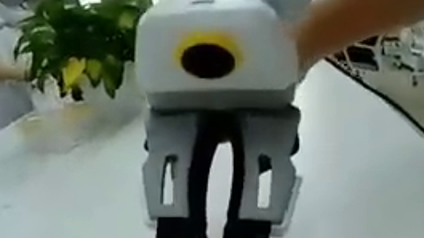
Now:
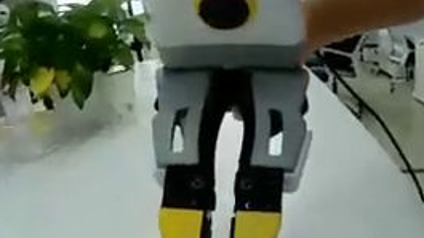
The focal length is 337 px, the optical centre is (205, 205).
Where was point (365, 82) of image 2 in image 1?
[387, 76]
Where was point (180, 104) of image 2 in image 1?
moved
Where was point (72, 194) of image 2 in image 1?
[107, 181]
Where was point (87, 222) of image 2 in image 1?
[124, 207]
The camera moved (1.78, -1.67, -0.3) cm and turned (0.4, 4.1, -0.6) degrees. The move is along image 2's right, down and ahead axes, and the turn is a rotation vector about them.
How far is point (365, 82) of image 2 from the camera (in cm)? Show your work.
Same point in image 1: (387, 76)
Lens distortion: too large to triangulate
Depth by eye ~ 439.0 cm
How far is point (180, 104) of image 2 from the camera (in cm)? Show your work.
Same point in image 1: it moved, so can't triangulate
Depth by eye ~ 17.1 cm
